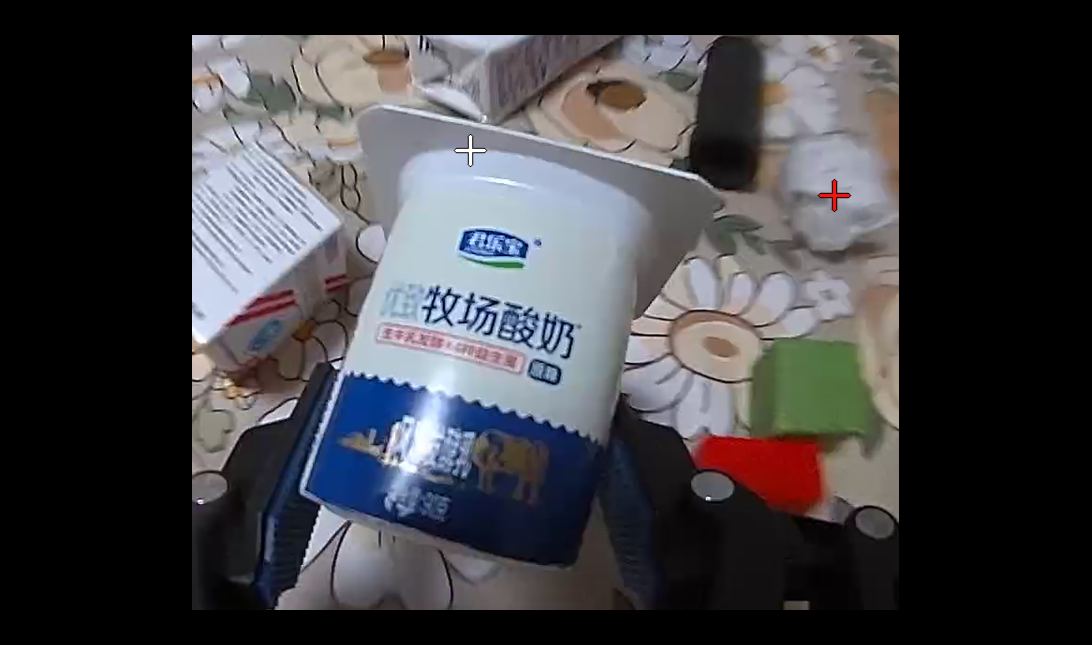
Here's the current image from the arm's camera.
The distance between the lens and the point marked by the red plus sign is 19 centimetres.
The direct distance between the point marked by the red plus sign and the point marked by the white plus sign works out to 16 centimetres.
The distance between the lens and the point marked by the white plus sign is 9 centimetres.
